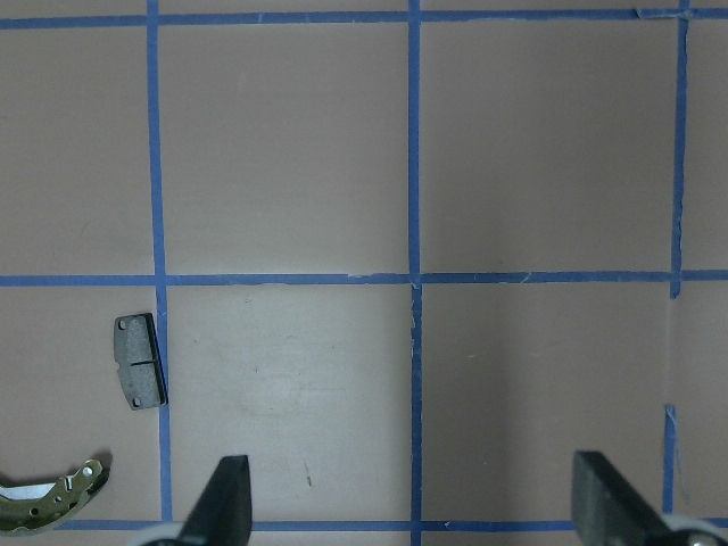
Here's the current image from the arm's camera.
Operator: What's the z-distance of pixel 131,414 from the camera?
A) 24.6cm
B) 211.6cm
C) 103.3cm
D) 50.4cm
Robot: D
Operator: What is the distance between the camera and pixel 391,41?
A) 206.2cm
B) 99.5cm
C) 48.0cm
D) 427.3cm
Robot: C
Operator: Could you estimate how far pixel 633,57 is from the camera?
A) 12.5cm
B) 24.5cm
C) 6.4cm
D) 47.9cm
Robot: D
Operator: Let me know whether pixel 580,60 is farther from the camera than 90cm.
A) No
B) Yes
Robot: A
